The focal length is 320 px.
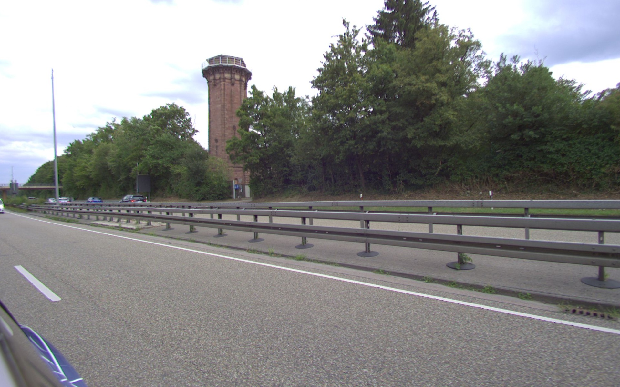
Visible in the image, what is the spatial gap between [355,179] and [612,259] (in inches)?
993

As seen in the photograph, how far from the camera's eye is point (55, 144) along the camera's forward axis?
3218 centimetres

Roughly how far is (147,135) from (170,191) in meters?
12.9

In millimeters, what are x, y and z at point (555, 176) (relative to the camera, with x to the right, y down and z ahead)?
(14857, -917, 19088)

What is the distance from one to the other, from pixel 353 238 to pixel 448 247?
2057mm

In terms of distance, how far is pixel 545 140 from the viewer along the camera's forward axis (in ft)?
63.1

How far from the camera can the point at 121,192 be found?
74.9 meters

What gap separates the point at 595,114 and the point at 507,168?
4927 mm

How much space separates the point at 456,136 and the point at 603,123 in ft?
24.4

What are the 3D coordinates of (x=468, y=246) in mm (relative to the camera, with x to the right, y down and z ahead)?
(2893, 936, 5706)

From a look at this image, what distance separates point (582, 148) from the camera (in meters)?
18.0

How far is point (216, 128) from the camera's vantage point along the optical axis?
55034mm

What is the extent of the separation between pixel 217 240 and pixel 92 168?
239ft

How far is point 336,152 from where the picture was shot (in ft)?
102

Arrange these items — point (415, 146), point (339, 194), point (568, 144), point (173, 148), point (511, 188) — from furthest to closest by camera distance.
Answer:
point (173, 148) > point (339, 194) > point (415, 146) > point (511, 188) > point (568, 144)

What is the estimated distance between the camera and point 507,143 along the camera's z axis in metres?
20.4

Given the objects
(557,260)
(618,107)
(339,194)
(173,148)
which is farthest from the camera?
(173,148)

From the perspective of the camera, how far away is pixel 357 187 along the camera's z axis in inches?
1157

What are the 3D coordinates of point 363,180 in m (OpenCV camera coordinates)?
(4.92, -1.00, 27.09)

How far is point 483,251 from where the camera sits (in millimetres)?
5499

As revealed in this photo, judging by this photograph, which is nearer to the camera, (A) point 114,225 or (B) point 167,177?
(A) point 114,225

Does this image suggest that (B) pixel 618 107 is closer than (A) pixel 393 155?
Yes

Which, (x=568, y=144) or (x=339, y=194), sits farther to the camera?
(x=339, y=194)
